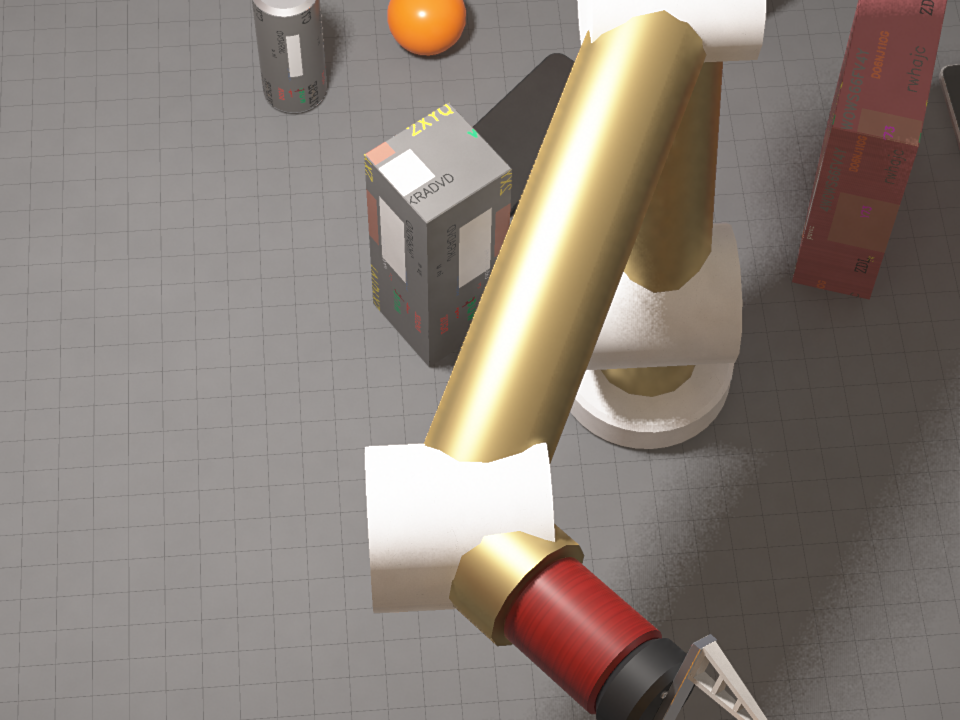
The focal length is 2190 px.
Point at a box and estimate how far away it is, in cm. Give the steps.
Position in the image: (869, 143)
Endpoints: (825, 131), (916, 151)
Size in the image = sqrt((916 - 825)^2 + (151 - 131)^2) = 93 px
True size: about 6.5 cm
Distance from the camera = focal length * true size / size in the image = 2190 * 6.5 / 93 = 153.1 cm
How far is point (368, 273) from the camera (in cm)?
172.9
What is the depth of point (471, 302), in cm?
165.1
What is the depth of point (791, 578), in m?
1.60
